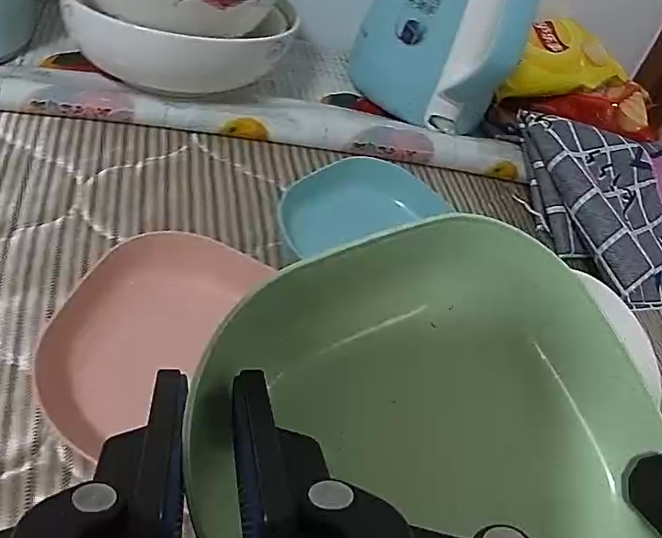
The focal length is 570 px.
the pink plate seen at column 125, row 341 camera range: 27 centimetres
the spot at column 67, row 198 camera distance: 32 centimetres
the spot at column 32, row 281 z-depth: 28 centimetres
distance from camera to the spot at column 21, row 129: 34 centimetres
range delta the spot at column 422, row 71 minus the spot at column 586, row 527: 32 centimetres
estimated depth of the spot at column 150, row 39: 33 centimetres
